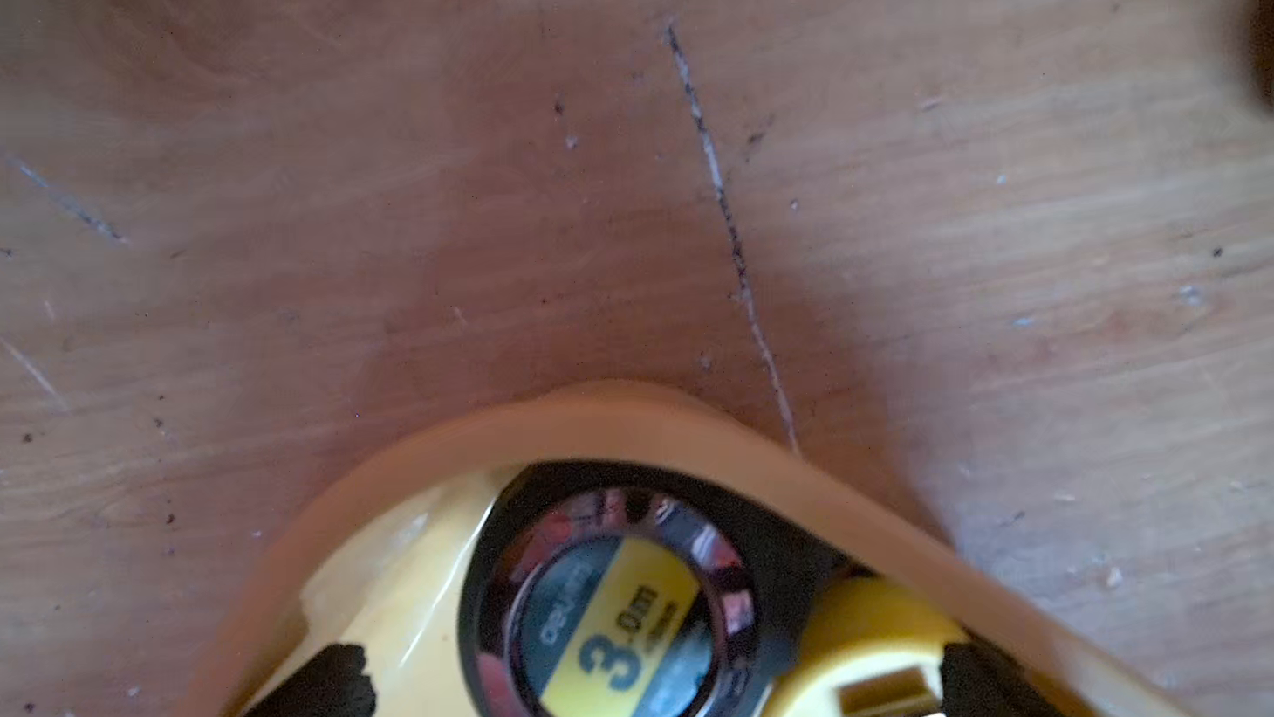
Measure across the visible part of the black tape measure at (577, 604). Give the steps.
True size ≈ 5.7 cm
Edges: (473, 553), (761, 696)
Size in the image = √((761 − 473)² + (696 − 553)²) = 322 px
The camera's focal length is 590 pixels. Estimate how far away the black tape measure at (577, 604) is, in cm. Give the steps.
Distance = focal length × true size / size in the image = 590 × 5.7 / 322 = 10.4 cm
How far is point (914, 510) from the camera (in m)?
0.137
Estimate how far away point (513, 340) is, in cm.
13.2
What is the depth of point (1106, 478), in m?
0.135
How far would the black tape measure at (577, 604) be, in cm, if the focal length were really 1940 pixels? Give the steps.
Distance = focal length × true size / size in the image = 1940 × 5.7 / 322 = 34.3 cm
